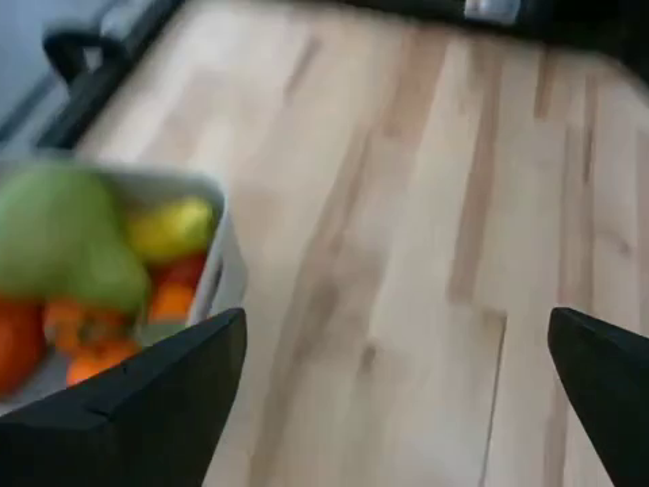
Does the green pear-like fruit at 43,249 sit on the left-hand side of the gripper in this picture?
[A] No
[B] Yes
[B]
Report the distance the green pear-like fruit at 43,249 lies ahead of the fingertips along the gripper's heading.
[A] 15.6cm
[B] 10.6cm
[B]
